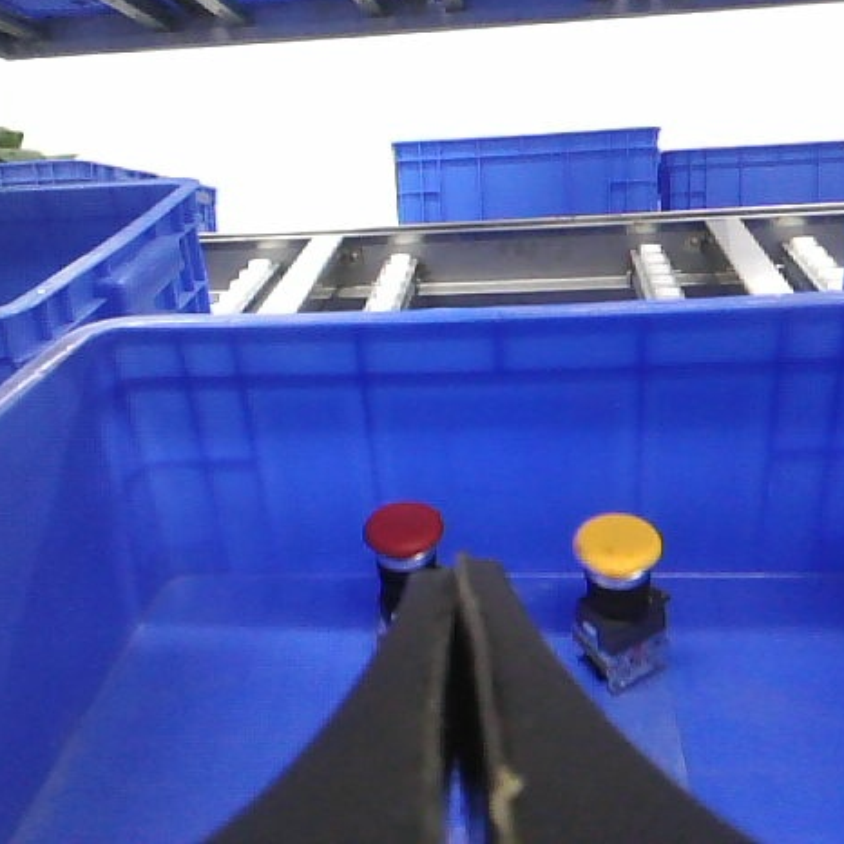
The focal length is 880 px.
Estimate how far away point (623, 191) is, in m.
1.350
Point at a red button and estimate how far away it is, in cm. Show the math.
Position in the image: (402, 531)
Edge pixels: (364, 530), (442, 530)
Span in pixels = 442 − 364 = 78 px
Actual span ≈ 3.6 cm
Distance from the camera = focal length × actual span / span in pixels = 880 × 3.6 / 78 = 40.6 cm
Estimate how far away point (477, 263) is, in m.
1.063
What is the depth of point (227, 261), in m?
1.082
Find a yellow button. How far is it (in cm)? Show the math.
Position in the image: (616, 544)
Edge pixels: (575, 546), (661, 546)
Span in pixels = 661 − 575 = 86 px
Actual span ≈ 3.7 cm
Distance from the camera = focal length × actual span / span in pixels = 880 × 3.7 / 86 = 37.9 cm
